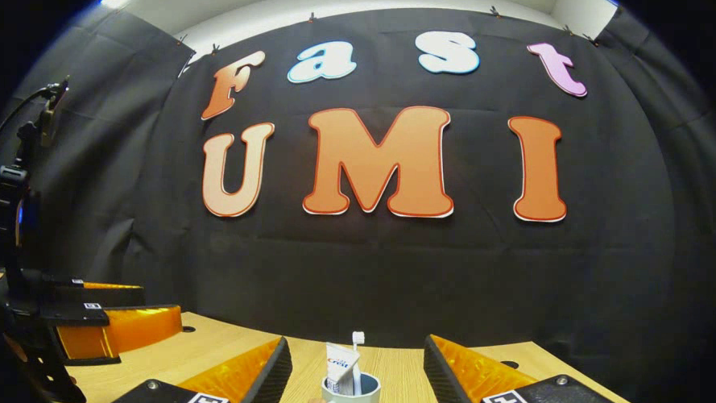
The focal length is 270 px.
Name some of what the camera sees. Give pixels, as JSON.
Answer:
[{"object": "toothbrush", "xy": [358, 355]}]

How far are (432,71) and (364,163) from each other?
37.8 cm

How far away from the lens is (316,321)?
2.003ft

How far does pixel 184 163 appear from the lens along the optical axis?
0.785 metres

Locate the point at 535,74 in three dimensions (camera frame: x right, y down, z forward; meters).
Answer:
(0.546, -0.470, 0.569)

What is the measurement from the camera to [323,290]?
2.018 feet

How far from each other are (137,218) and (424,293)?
99.0 centimetres

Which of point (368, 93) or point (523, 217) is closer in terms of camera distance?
point (523, 217)

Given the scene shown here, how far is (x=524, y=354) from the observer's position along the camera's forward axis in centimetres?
44.0

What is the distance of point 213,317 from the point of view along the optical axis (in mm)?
677

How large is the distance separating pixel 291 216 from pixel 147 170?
2.143 feet

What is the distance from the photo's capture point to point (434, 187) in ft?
1.886

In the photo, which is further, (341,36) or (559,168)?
(341,36)

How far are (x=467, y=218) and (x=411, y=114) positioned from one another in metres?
0.320

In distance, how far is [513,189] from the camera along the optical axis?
545 mm

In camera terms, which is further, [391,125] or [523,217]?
[391,125]

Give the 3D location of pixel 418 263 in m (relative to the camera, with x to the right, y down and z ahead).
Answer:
(0.142, 0.162, 0.574)

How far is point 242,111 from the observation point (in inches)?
29.71
